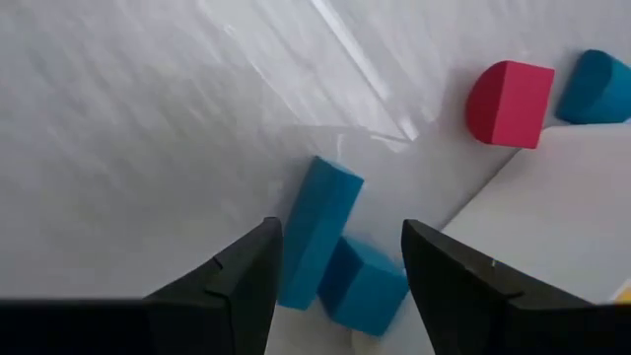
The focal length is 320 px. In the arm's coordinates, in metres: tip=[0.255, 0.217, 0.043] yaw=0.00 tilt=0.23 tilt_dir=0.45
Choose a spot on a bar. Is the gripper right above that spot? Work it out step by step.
Bar: pixel (317, 232)
Going straight down, the gripper lands at: (326, 208)
Error right in the image ≈ -0.004 m
Error up in the image ≈ -0.010 m
Image right, in the arm's axes = (cos(yaw), sin(yaw)) = (cos(0.00), sin(0.00)) = (1.000, 0.000)
Image up, in the arm's axes = (-sin(yaw), cos(yaw)) = (0.000, 1.000)
Move = error right × image right + error up × image up = -0.004 × (1.000, 0.000) + (-0.010) × (0.000, 1.000) = (-0.004, -0.010) m
New position = tip + move = (0.255, 0.217) + (-0.004, -0.010) = (0.251, 0.207) m
Length of the move = √((-0.004)² + (-0.010)²) = 0.011 m
Lined up (within 0.02 m)? 0.011 < 0.02, so yes
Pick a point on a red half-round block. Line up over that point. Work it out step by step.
Red half-round block: pixel (508, 104)
Going straight down, the gripper lands at: (326, 208)
Error right in the image ≈ 0.088 m
Error up in the image ≈ 0.041 m
Image right, in the arm's axes = (cos(yaw), sin(yaw)) = (cos(0.00), sin(0.00)) = (1.000, 0.000)
Image up, in the arm's axes = (-sin(yaw), cos(yaw)) = (0.000, 1.000)
Move = error right × image right + error up × image up = 0.088 × (1.000, 0.000) + 0.041 × (0.000, 1.000) = (0.088, 0.041) m
New position = tip + move = (0.255, 0.217) + (0.088, 0.041) = (0.343, 0.258) m
Length of the move = √(0.088² + 0.041²) = 0.097 m
Lined up before the move (within 0.02 m)? 0.097 ≥ 0.02, so no
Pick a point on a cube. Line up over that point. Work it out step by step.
Cube: pixel (367, 286)
Going straight down, the gripper lands at: (326, 208)
Error right in the image ≈ 0.018 m
Error up in the image ≈ -0.037 m
Image right, in the arm's axes = (cos(yaw), sin(yaw)) = (cos(0.00), sin(0.00)) = (1.000, 0.000)
Image up, in the arm's axes = (-sin(yaw), cos(yaw)) = (0.000, 1.000)
Move = error right × image right + error up × image up = 0.018 × (1.000, 0.000) + (-0.037) × (0.000, 1.000) = (0.018, -0.037) m
New position = tip + move = (0.255, 0.217) + (0.018, -0.037) = (0.273, 0.180) m
Length of the move = √(0.018² + (-0.037)²) = 0.041 m
Lined up before the move (within 0.02 m)? 0.041 ≥ 0.02, so no
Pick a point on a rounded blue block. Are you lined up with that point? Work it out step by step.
Rounded blue block: pixel (596, 84)
Going straight down, the gripper lands at: (326, 208)
Error right in the image ≈ 0.150 m
Error up in the image ≈ 0.050 m
Image right, in the arm's axes = (cos(yaw), sin(yaw)) = (cos(0.00), sin(0.00)) = (1.000, 0.000)
Image up, in the arm's axes = (-sin(yaw), cos(yaw)) = (0.000, 1.000)
Move = error right × image right + error up × image up = 0.150 × (1.000, 0.000) + 0.050 × (0.000, 1.000) = (0.150, 0.050) m
New position = tip + move = (0.255, 0.217) + (0.150, 0.050) = (0.405, 0.267) m
Length of the move = √(0.150² + 0.050²) = 0.158 m
Lined up (within 0.02 m)? 0.158 ≥ 0.02, so no
